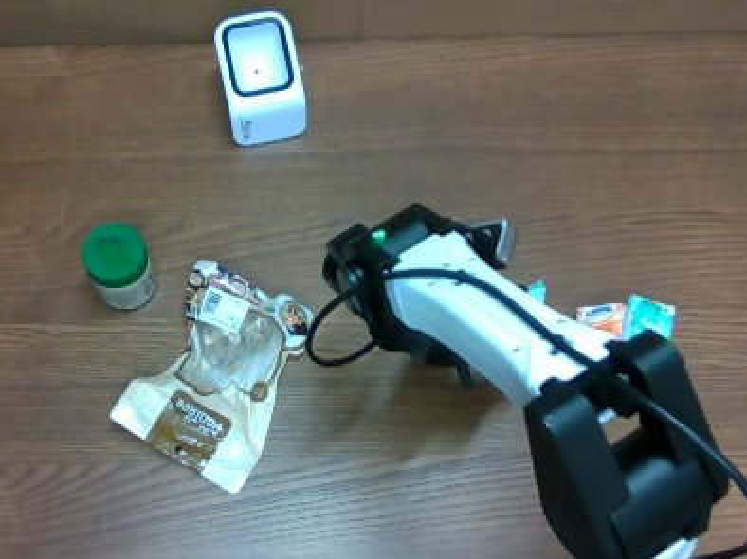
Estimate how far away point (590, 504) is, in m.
0.48
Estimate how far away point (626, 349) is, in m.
0.49
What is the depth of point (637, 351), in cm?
49.1
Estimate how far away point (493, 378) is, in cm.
56.4
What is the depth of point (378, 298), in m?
0.65
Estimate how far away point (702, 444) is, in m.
0.50
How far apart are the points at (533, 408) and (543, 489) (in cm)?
7.0
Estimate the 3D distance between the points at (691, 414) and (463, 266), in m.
0.18
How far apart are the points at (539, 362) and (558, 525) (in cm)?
10.6
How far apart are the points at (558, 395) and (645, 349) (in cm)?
5.7
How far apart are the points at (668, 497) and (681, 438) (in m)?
0.04
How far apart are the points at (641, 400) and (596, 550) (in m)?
0.10
